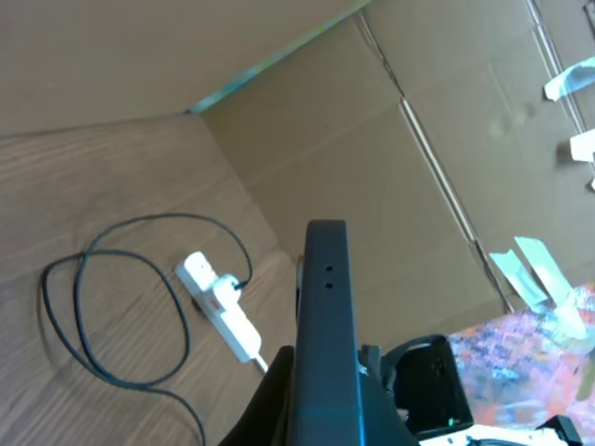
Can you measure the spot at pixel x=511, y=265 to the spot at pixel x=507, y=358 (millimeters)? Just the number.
272
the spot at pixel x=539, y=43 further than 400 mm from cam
Yes.
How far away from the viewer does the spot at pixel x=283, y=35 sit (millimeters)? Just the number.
797
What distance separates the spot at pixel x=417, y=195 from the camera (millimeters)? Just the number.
946
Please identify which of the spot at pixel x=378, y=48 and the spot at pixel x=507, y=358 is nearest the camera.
spot at pixel x=378, y=48
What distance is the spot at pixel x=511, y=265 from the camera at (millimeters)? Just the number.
940
